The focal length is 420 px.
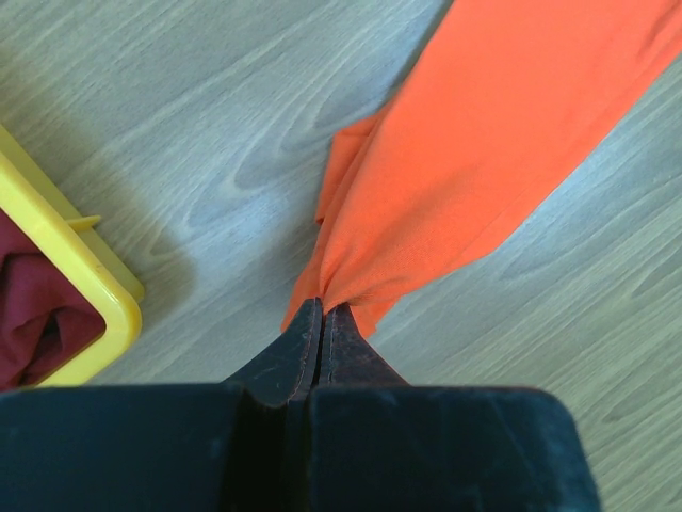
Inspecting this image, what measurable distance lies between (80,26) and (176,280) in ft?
0.470

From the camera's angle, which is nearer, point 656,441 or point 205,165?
point 205,165

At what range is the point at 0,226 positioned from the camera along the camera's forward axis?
0.177 metres

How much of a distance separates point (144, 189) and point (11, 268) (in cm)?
7.7

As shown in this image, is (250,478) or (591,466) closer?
(250,478)

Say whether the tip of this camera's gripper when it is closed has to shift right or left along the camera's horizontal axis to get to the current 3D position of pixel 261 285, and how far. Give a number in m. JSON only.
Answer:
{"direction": "left", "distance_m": 0.044}

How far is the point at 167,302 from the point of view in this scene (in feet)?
0.811

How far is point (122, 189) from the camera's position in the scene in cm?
23.4

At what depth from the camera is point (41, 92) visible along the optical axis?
221mm

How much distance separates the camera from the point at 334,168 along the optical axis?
23.9 centimetres

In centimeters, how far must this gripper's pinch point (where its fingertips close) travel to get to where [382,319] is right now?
11.7

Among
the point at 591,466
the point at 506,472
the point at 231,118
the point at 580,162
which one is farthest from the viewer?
the point at 591,466

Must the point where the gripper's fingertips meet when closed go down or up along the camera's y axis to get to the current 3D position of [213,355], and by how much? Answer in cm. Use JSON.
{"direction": "down", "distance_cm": 4.1}

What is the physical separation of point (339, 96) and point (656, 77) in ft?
0.635

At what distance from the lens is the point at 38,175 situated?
0.216 m

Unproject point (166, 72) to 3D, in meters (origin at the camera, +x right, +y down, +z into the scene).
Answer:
(-0.097, -0.103, 0.225)

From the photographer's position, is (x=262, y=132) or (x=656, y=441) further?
(x=656, y=441)

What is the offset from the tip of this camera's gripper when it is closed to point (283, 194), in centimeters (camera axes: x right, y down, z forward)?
(-2.9, -5.5, 9.4)

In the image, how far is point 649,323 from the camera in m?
0.282

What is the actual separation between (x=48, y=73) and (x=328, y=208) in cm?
16.5

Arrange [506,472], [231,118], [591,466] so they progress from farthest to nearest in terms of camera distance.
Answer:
[591,466], [231,118], [506,472]

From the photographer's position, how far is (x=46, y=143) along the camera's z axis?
0.225 metres

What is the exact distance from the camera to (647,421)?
296 millimetres

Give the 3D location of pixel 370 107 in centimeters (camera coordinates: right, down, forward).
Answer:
(1.5, -8.9, 23.9)

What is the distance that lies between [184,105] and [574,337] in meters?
0.284

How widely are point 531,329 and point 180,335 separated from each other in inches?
8.80

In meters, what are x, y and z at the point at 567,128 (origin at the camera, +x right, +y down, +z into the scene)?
(0.139, -0.083, 0.257)
